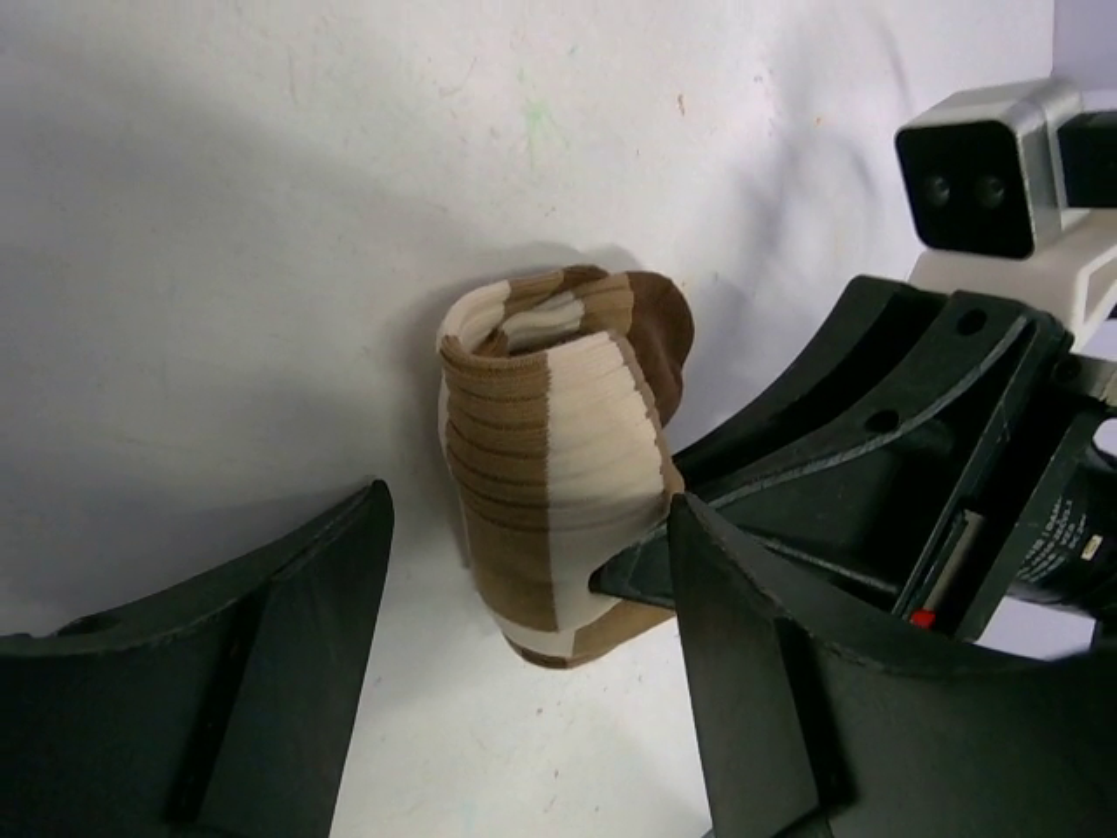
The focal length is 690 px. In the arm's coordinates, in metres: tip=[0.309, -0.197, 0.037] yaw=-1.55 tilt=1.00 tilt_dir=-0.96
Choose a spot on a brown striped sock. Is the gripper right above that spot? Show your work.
Brown striped sock: at (550, 454)
Going straight down, the gripper lands at: (528, 504)
Gap right in the image: about -0.001 m
Gap up in the image: about 0.014 m
Image right, in the arm's axes = (cos(yaw), sin(yaw)) = (cos(-1.55), sin(-1.55)) = (0.021, -1.000)
Image up, in the arm's axes = (-sin(yaw), cos(yaw)) = (1.000, 0.021)
Move = gap right * image right + gap up * image up = -0.001 * (0.021, -1.000) + 0.014 * (1.000, 0.021) = (0.014, 0.001) m
Goal = tip + move = (0.309, -0.197) + (0.014, 0.001) = (0.323, -0.196) m
Length of the move = sqrt(0.014^2 + 0.001^2) = 0.014 m
Lined up (within 0.02 m)? 0.014 < 0.02, so yes
